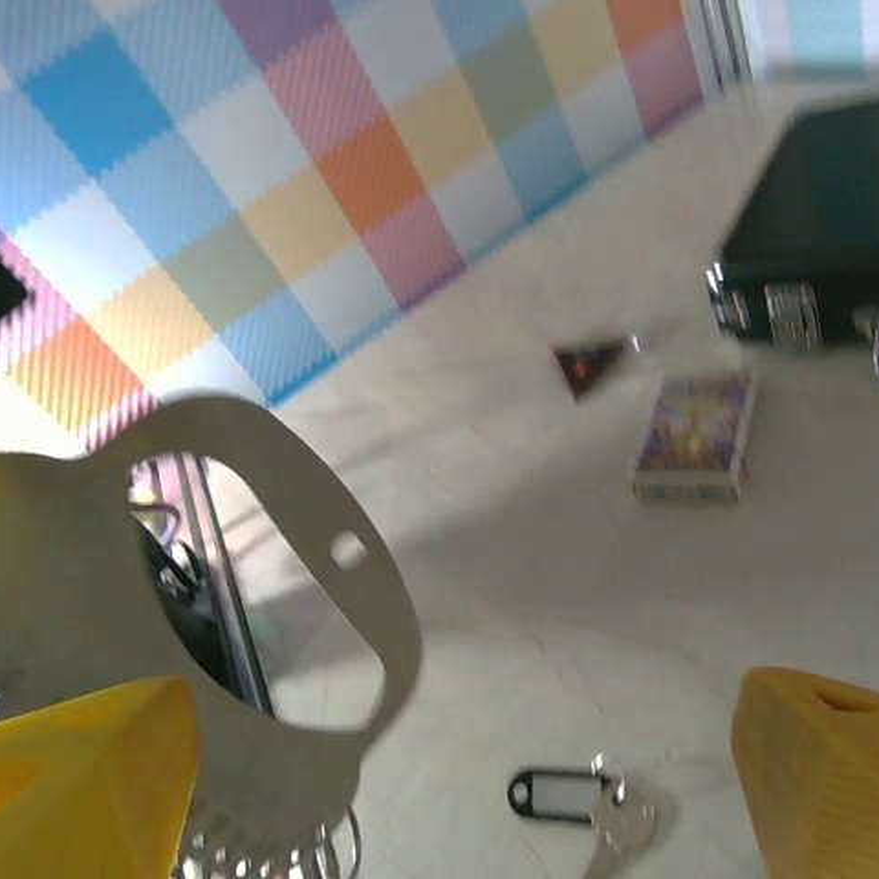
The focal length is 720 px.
1. How far laterally do the gripper fingers have to travel to be aligned with the silver key? (in mm)
right by 70
2. Robot, how far up or down in your own frame do you need to shift to line up with the silver key? (in mm)
down by 199
3. Tell me how far into the scene the silver key sits, measured from the camera. (in mm) Digits only.
297
